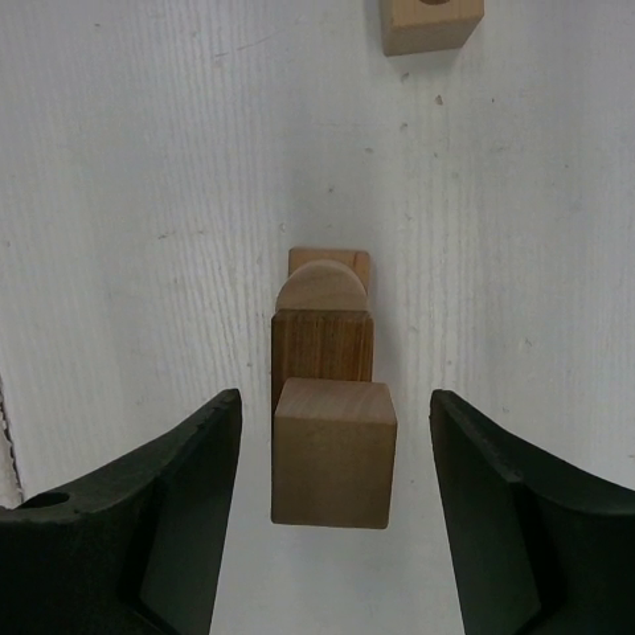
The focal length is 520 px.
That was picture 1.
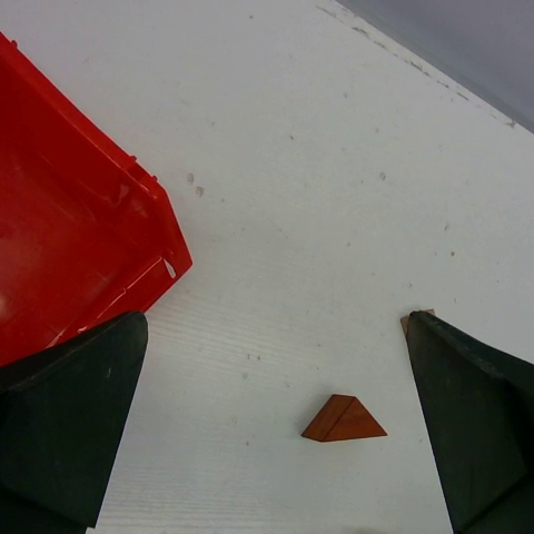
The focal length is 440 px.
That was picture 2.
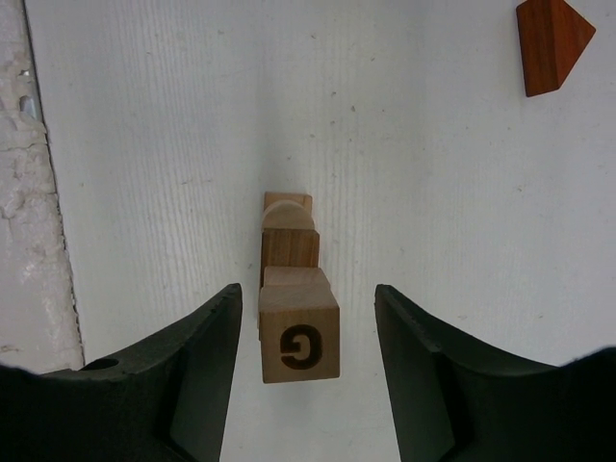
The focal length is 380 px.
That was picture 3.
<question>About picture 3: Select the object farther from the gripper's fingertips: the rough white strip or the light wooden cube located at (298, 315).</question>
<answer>rough white strip</answer>
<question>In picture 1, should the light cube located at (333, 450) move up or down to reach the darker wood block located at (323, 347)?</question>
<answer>up</answer>
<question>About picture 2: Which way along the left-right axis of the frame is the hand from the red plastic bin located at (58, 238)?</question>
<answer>right</answer>
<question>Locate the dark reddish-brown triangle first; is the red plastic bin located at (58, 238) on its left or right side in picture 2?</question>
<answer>left</answer>
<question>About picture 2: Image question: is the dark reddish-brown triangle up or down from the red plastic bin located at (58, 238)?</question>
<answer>down</answer>
